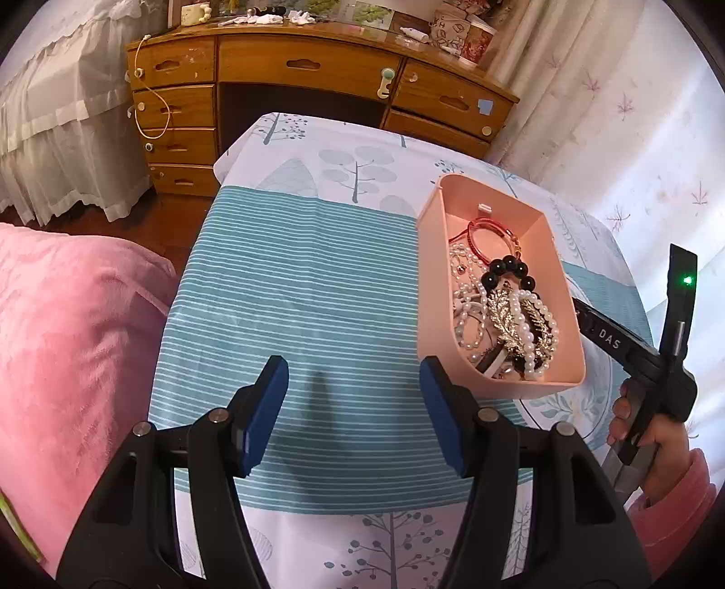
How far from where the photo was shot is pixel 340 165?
259 mm

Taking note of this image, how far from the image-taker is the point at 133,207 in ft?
2.828

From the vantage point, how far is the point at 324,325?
0.172 m

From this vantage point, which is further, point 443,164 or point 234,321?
point 443,164

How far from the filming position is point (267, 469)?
0.394ft

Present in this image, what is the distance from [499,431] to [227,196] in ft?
0.774

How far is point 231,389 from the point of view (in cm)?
13.8

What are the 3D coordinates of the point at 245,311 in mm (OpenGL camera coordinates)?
(-68, -17, -164)

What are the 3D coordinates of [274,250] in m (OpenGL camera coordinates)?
(-0.057, 0.024, -0.191)

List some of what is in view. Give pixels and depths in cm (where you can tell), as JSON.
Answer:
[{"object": "pink blanket", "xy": [68, 340]}, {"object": "pink plastic box", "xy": [431, 290], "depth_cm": 17.6}, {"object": "red cord bracelet", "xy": [492, 236]}, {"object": "black bead bracelet", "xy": [510, 270]}]

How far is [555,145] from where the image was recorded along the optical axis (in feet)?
1.454

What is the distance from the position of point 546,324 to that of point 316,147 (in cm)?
28.0

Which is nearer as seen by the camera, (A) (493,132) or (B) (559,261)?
(B) (559,261)

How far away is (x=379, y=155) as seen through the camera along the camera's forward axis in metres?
0.286

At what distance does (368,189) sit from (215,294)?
0.536 ft

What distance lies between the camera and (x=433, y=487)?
0.428 feet

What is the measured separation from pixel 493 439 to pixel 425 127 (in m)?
0.799

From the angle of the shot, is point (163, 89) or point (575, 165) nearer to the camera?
point (575, 165)
